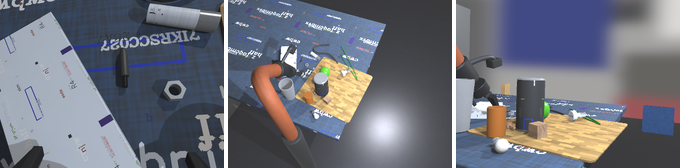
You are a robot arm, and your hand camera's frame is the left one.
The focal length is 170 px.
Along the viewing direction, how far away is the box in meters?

0.14

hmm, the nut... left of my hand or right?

right

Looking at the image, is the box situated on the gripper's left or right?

left

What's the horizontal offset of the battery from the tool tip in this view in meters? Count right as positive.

0.06

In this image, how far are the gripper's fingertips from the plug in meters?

0.08

